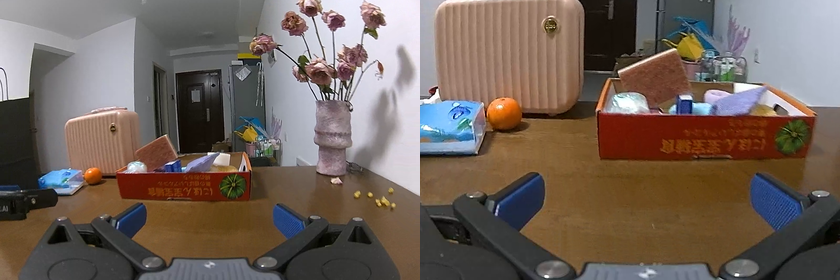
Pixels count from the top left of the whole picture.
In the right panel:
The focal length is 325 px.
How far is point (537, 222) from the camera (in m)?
0.295
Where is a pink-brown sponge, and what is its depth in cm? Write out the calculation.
Position in the image: (655, 77)
Endpoints: (646, 58), (664, 103)
Size in pixels = √((664 − 646)² + (103 − 58)²) = 48 px
True size ≈ 7.5 cm
Depth = focal length × true size ÷ size in pixels = 325 × 7.5 ÷ 48 = 50.8 cm
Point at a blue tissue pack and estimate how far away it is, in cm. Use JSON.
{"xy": [441, 127], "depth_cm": 39.7}
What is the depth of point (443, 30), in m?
0.531
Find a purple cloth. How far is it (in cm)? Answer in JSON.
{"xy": [737, 101], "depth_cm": 45.2}
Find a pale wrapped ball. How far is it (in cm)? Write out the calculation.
Position in the image: (629, 103)
Endpoints: (609, 103), (647, 103)
Size in pixels = 647 − 609 = 38 px
True size ≈ 5.3 cm
Depth = focal length × true size ÷ size in pixels = 325 × 5.3 ÷ 38 = 45.3 cm
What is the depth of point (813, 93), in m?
1.298
